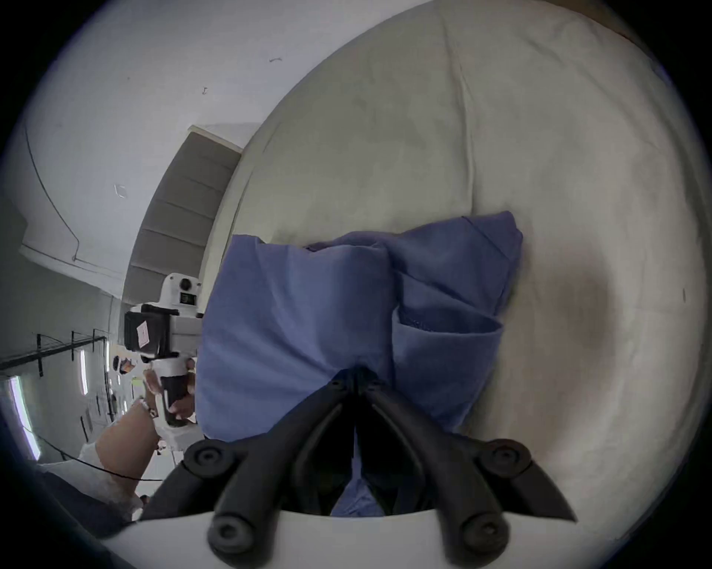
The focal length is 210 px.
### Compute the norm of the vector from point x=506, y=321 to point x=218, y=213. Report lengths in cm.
Close to 96 cm.

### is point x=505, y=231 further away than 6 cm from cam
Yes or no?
yes

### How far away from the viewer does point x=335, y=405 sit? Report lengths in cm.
Looks like 7 cm.

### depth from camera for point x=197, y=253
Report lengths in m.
About 0.77 m from the camera.

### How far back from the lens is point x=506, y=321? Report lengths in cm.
Around 7 cm.

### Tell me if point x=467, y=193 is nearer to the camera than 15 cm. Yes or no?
yes

